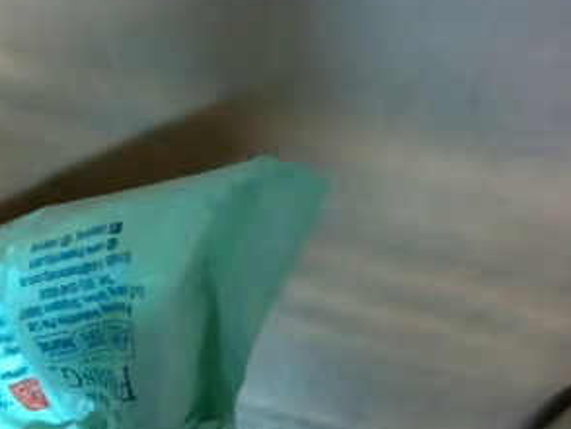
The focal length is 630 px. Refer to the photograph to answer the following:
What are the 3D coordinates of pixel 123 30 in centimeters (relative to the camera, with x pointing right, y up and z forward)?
(-3.2, 3.7, 12.6)

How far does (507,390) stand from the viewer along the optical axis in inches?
5.99

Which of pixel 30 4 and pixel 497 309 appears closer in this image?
pixel 30 4

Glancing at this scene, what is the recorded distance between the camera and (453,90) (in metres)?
0.13

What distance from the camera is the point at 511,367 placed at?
0.493 ft

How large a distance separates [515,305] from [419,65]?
0.181 ft

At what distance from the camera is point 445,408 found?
6.01 inches

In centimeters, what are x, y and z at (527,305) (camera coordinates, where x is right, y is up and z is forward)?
(5.0, -2.0, 14.6)

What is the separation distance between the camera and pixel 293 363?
148mm

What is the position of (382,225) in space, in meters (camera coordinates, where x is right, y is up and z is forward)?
(0.019, -0.002, 0.140)

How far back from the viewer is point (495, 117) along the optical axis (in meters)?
0.14

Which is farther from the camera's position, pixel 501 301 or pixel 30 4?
pixel 501 301

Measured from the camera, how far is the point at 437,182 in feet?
0.45

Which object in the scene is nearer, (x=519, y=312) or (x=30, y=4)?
(x=30, y=4)

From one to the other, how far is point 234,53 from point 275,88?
1.1 cm

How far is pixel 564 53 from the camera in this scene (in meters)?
0.13

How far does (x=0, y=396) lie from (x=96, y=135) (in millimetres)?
57

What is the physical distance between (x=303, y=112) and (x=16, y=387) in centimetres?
7.8

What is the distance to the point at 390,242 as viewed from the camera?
0.14m
